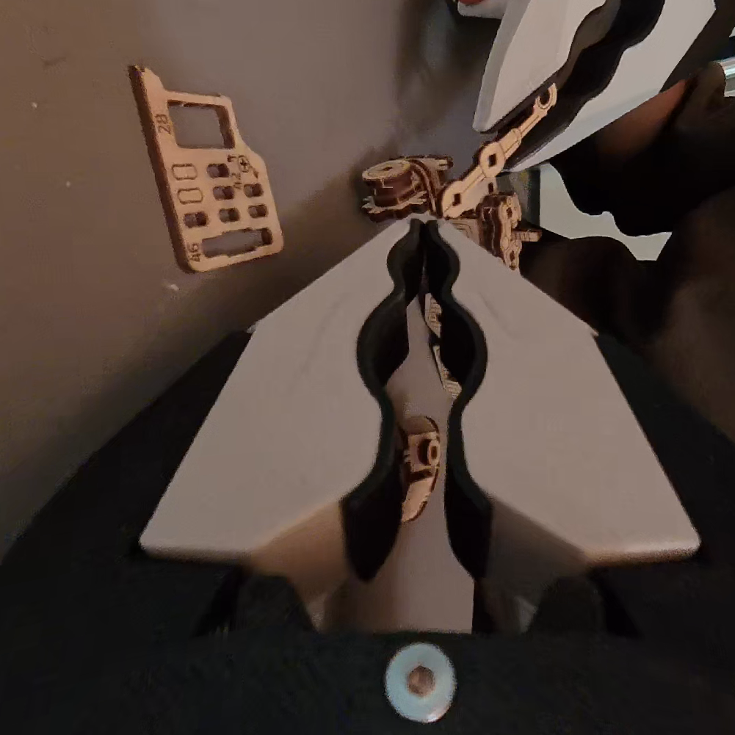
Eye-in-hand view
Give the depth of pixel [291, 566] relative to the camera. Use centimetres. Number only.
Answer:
7.1
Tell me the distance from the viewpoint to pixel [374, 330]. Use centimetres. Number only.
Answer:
9.8
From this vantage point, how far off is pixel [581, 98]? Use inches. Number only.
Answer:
6.0
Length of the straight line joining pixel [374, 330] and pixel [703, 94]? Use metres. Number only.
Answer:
0.359
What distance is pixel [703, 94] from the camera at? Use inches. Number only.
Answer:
13.1
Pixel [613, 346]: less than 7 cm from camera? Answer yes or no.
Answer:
No.
